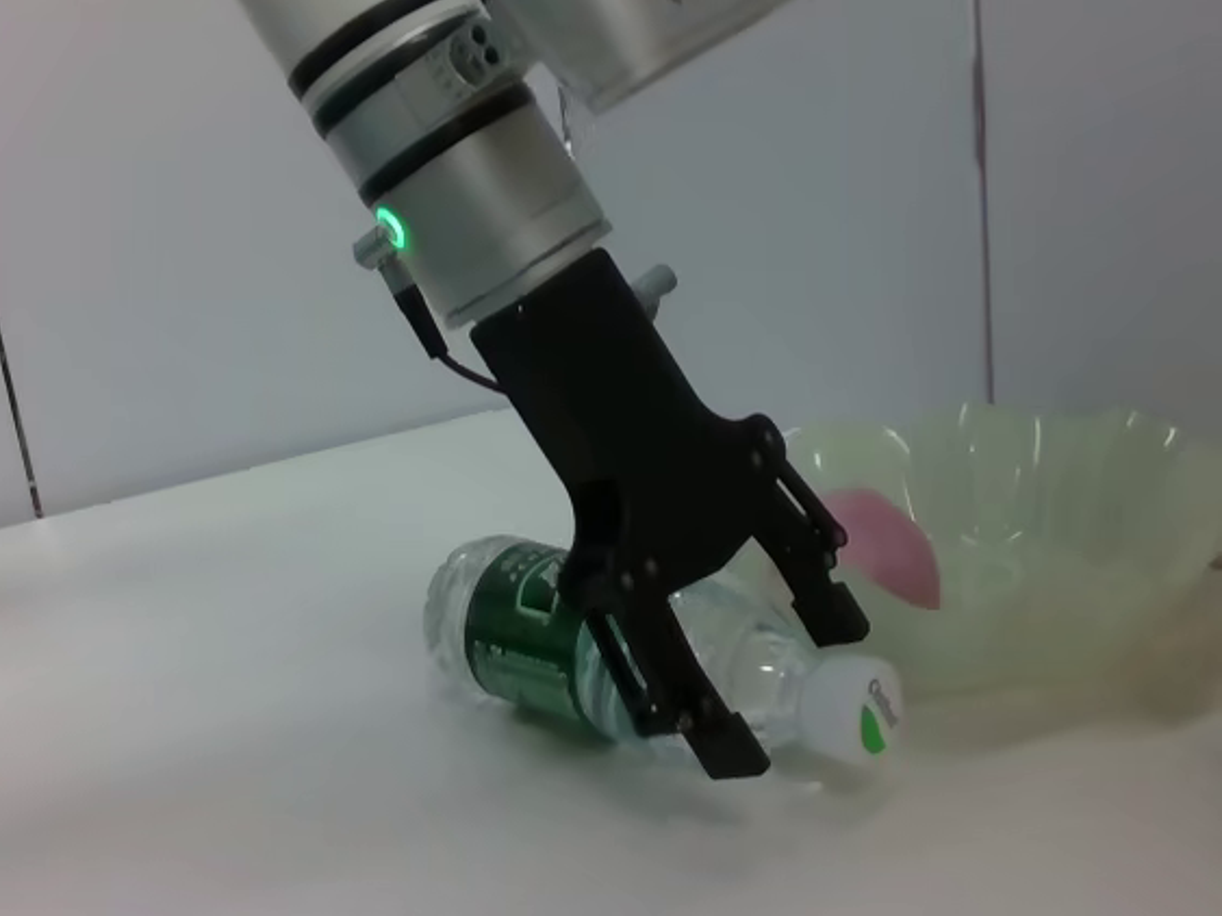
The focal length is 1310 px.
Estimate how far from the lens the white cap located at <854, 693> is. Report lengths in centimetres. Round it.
39
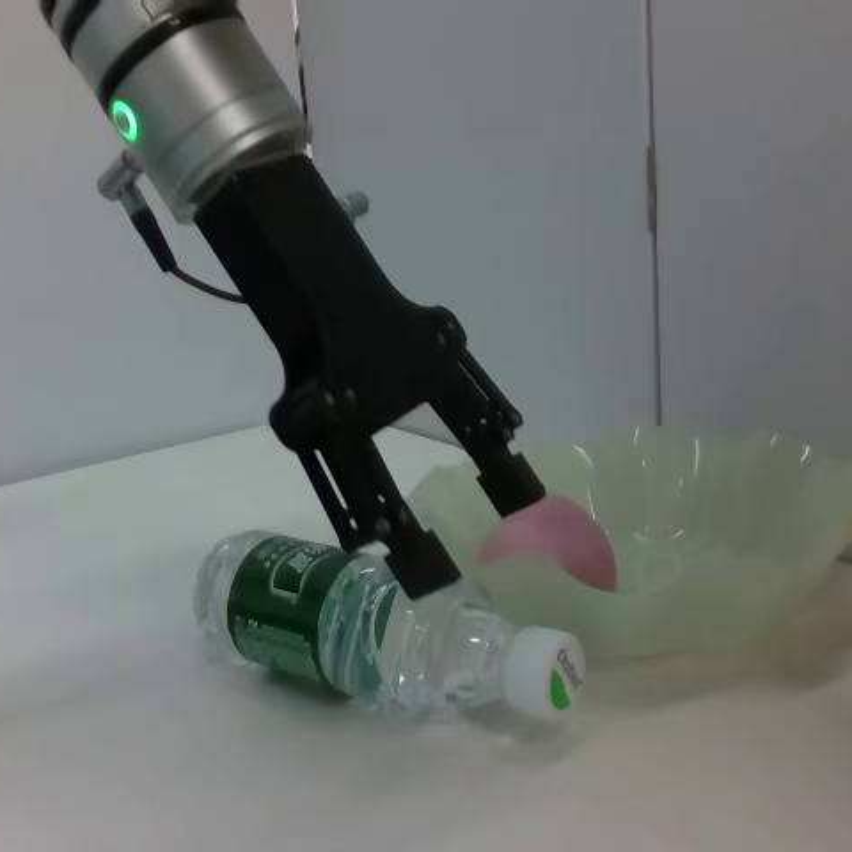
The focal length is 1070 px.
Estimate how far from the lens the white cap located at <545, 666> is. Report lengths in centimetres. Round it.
39
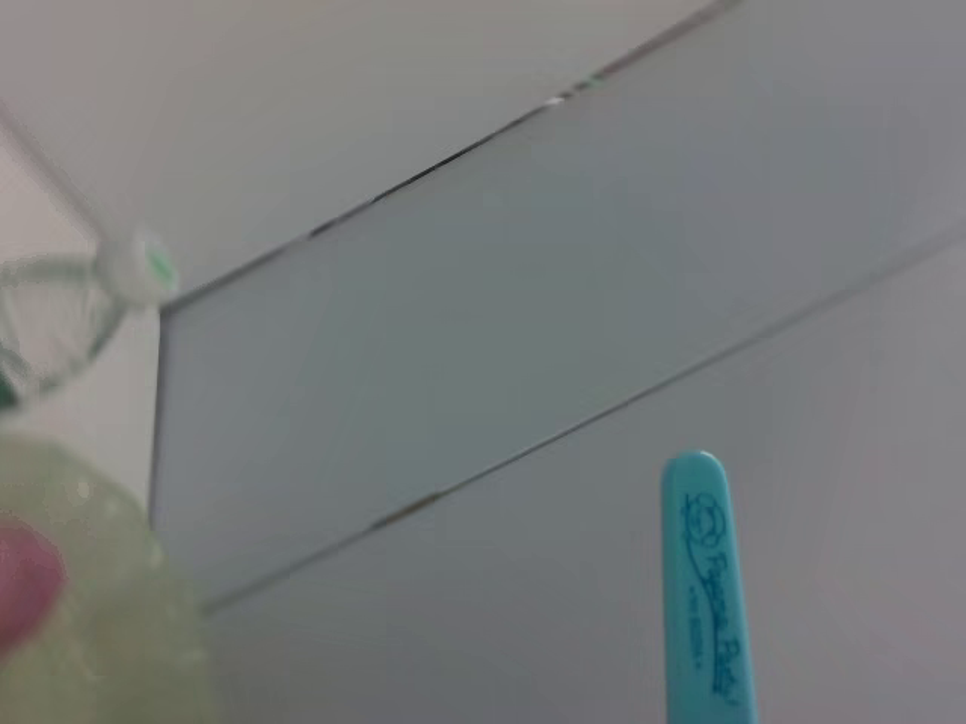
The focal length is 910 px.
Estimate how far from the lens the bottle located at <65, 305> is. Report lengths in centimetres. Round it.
38
